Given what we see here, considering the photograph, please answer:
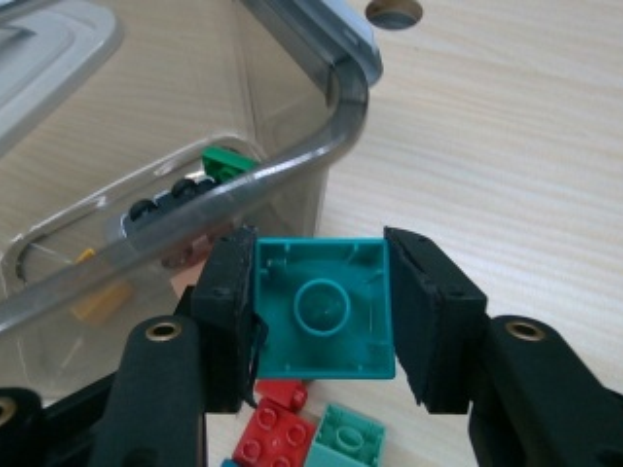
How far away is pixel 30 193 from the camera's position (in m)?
0.299

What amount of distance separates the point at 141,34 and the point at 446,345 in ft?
0.927

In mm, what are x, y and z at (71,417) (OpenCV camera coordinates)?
(-37, 29, 63)

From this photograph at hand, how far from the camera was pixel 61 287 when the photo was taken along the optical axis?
12.4 cm

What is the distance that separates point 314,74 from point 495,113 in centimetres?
19.1

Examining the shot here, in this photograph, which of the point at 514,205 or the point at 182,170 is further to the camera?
the point at 182,170

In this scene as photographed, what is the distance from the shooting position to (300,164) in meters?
0.144

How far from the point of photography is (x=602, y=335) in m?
0.243

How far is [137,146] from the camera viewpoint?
31.6cm

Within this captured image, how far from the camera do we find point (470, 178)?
11.54 inches

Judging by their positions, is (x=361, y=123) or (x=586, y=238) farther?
(x=586, y=238)

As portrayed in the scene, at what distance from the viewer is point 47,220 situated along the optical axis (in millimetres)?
287

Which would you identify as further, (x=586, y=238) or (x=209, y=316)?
(x=586, y=238)

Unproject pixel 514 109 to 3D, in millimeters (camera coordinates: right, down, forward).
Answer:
(148, -91, 319)

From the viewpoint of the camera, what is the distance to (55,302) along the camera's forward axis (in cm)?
12.4

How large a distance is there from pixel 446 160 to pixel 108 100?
0.272m

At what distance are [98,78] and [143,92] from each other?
4.5 cm

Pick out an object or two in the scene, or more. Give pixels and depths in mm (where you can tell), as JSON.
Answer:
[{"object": "green brick", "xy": [224, 162], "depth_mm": 252}, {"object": "clear bin", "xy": [193, 213]}, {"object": "teal brick", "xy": [322, 308]}]
